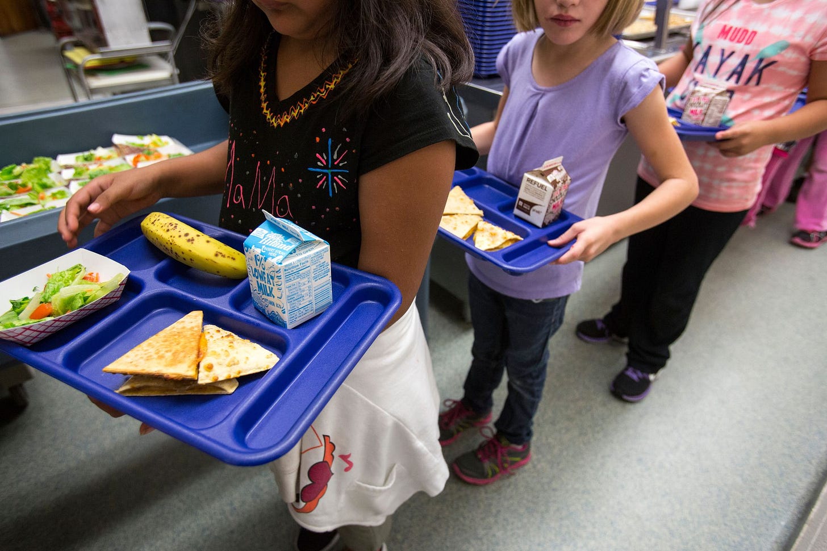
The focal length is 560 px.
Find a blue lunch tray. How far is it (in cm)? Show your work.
Pixel: (504, 217)
Edges: (454, 179), (551, 261)
Size in the image = sqrt((551 - 454)^2 + (261 - 179)^2) = 127 px
Actual size ≈ 20.3 cm
Distance from the camera = focal length * actual size / size in the image = 560 * 20.3 / 127 = 89.5 cm
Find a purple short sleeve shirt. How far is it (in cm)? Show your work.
Pixel: (567, 137)
Edges: (518, 298), (617, 42)
Size in the image = sqrt((617 - 518)^2 + (298 - 42)^2) = 274 px
Actual size ≈ 43.8 cm
Distance from the camera = focal length * actual size / size in the image = 560 * 43.8 / 274 = 89.5 cm
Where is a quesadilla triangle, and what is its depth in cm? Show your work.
Pixel: (172, 386)
Edges: (115, 391), (237, 387)
Size in the image = sqrt((237 - 115)^2 + (391 - 387)^2) = 122 px
Actual size ≈ 11.7 cm
Distance from the camera = focal length * actual size / size in the image = 560 * 11.7 / 122 = 53.7 cm
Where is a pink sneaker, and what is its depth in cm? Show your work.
Pixel: (491, 459)
Edges: (454, 471), (530, 447)
Size in the image = sqrt((530 - 454)^2 + (471 - 447)^2) = 80 px
Actual size ≈ 17.2 cm
Distance from the camera = focal length * actual size / size in the image = 560 * 17.2 / 80 = 120.4 cm
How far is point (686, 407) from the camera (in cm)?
142.4
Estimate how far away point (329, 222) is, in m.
0.653
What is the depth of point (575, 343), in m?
1.626
